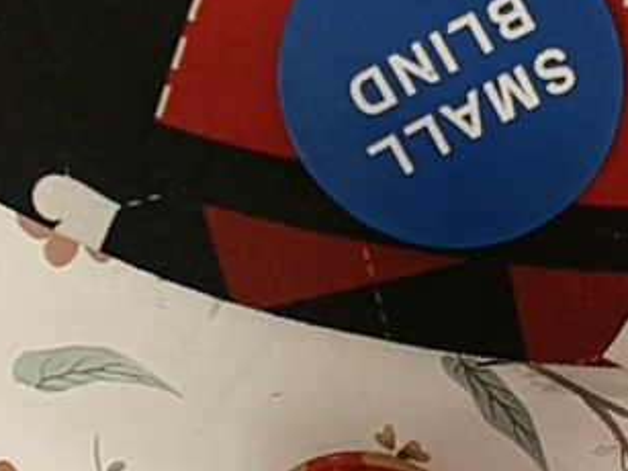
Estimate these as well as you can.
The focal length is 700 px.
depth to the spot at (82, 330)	0.116 m
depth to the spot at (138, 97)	0.102 m
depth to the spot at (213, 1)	0.097 m
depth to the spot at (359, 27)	0.093 m
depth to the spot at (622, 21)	0.091 m
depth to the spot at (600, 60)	0.090 m
